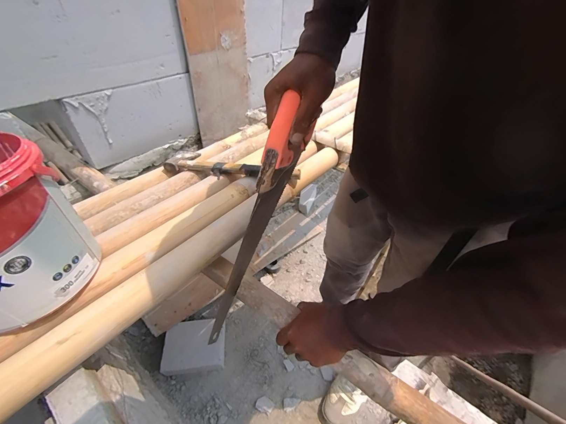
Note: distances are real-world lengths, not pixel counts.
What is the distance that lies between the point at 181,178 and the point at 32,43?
377 millimetres

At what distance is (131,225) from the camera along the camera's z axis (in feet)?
1.52

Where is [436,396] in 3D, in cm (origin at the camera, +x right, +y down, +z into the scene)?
(49.5, 59.4, 80.6)

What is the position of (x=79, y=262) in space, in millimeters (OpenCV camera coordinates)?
(-287, 71, 352)

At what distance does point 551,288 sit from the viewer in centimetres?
17.6

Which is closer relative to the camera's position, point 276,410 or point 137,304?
point 137,304

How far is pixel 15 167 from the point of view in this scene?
0.27 m

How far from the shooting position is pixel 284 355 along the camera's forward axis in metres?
0.91

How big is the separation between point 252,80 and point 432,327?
996mm

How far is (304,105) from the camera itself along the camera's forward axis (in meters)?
0.32

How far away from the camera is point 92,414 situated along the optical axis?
309mm

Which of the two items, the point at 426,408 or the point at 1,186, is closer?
the point at 1,186

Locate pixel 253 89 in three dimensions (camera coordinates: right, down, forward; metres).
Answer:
(-0.120, -0.492, 0.999)

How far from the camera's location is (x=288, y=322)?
1.499ft

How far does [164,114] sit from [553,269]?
896mm

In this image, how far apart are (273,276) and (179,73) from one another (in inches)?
33.82

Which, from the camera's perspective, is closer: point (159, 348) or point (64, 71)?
point (64, 71)

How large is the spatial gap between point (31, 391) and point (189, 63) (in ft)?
2.66

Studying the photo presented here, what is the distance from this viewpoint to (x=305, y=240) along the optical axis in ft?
4.16

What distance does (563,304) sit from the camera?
6.84 inches

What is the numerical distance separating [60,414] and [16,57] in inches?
24.95

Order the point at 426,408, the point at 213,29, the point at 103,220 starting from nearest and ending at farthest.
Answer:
the point at 426,408, the point at 103,220, the point at 213,29

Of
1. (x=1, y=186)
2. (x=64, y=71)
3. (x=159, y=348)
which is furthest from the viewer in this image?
(x=159, y=348)
